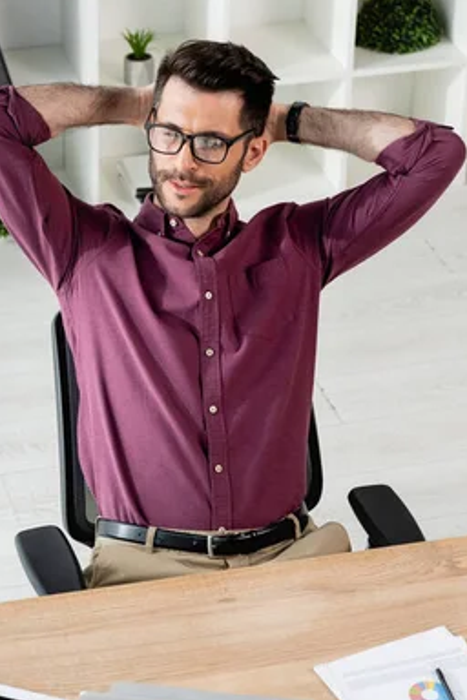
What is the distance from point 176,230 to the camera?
2723 millimetres

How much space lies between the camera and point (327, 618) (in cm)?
228

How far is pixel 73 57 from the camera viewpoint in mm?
4730

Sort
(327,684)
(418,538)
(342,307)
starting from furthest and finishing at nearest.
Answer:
(342,307), (418,538), (327,684)

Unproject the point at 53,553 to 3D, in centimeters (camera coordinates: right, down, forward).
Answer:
(-26, 30, 251)

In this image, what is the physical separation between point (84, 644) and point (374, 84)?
10.8 ft

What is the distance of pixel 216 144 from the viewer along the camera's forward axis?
2620 mm

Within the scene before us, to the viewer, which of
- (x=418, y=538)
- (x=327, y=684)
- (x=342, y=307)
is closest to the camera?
(x=327, y=684)

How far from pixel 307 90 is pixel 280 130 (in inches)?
89.5

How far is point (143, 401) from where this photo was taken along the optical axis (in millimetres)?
2652

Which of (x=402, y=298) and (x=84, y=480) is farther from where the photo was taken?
(x=402, y=298)

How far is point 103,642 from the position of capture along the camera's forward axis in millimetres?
2221

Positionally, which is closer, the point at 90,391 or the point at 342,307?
the point at 90,391

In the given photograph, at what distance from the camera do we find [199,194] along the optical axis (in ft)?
8.64

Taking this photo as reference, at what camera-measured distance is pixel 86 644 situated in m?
2.22

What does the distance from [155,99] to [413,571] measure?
834 mm

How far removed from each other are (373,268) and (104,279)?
211 centimetres

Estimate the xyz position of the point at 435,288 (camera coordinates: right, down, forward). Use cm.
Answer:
(55, -17, 463)

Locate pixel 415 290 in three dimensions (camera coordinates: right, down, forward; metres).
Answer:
(0.49, -0.16, 4.62)

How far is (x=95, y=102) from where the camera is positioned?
275 centimetres

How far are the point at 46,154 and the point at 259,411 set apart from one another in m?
2.52

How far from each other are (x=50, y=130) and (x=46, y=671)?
0.96 metres

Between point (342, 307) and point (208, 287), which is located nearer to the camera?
point (208, 287)
